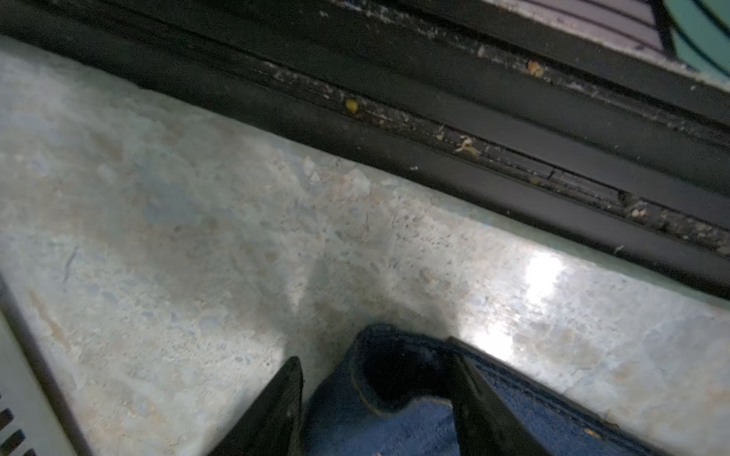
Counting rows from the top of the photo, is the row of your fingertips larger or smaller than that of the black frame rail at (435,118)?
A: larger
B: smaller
A: larger
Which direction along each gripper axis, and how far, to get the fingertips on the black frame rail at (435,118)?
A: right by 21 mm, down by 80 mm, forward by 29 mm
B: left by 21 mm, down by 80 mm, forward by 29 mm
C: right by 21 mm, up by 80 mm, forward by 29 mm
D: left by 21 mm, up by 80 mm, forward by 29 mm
C: right by 21 mm, up by 80 mm, forward by 29 mm
